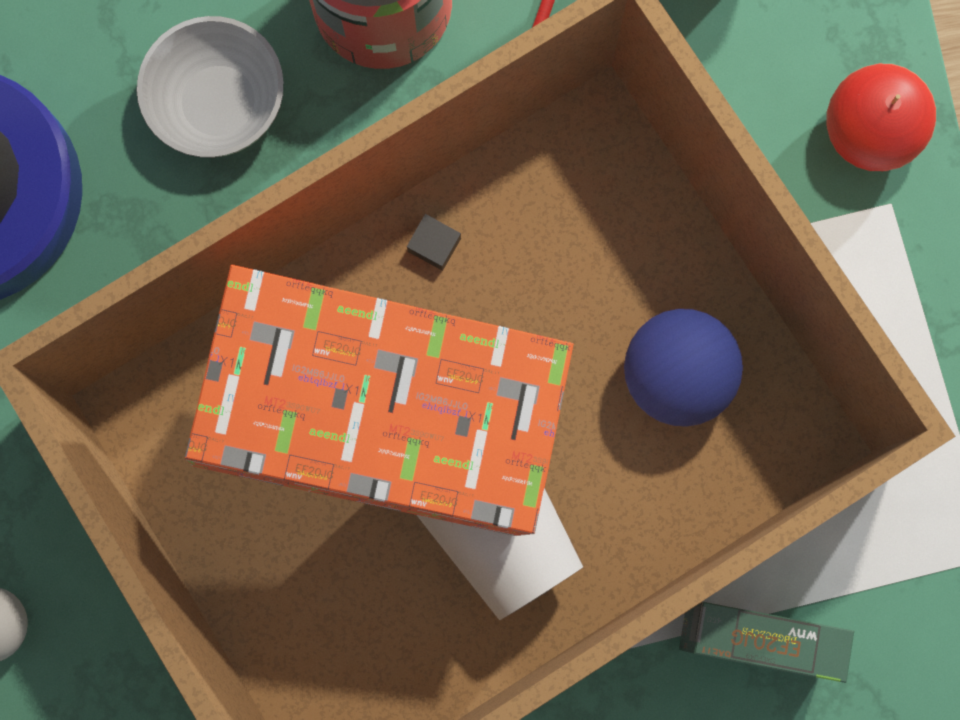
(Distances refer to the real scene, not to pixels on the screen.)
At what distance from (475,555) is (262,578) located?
0.139 m

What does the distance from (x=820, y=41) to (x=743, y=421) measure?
0.790ft

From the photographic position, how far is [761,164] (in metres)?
0.815

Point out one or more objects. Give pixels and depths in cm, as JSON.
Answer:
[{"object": "bowl", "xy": [210, 86], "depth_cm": 94.5}, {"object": "ball", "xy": [683, 367], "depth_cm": 85.0}]

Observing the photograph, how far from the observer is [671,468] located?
90.8 cm

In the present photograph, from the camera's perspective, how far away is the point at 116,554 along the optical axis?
0.785m

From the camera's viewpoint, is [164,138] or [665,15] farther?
[164,138]

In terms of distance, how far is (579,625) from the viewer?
0.894 metres

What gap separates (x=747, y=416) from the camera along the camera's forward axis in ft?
2.993

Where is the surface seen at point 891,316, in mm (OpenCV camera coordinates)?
(245, -26, 924)

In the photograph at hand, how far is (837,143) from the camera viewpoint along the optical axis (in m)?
0.910

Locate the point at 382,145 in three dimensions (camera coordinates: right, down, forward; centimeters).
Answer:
(-5.2, -11.4, 82.6)

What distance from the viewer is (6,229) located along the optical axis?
2.953 feet

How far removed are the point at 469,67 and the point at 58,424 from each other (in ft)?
0.948

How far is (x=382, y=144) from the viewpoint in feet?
2.704

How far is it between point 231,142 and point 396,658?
1.054 feet

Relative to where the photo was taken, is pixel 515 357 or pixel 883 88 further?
pixel 883 88

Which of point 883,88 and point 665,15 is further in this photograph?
point 883,88
